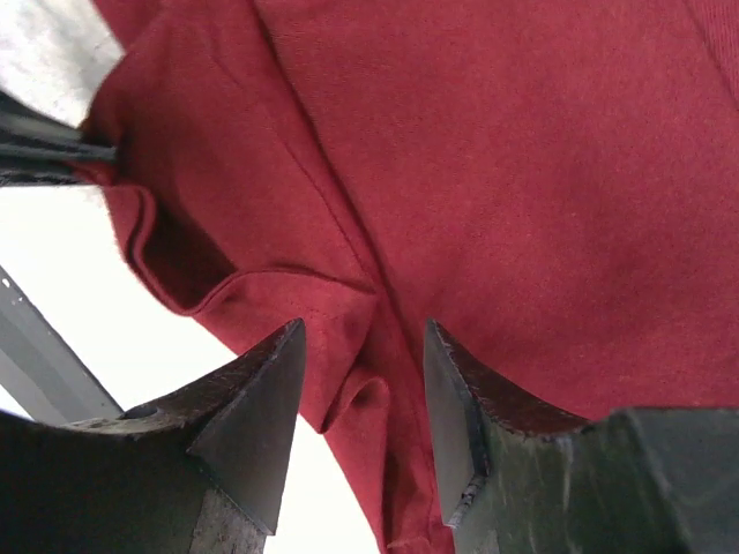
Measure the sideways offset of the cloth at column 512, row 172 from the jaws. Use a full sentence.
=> Taken left-right from the claw, the cloth is located 48mm to the right.
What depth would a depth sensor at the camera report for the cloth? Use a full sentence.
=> Seen from the camera, the cloth lies at a depth of 145mm.
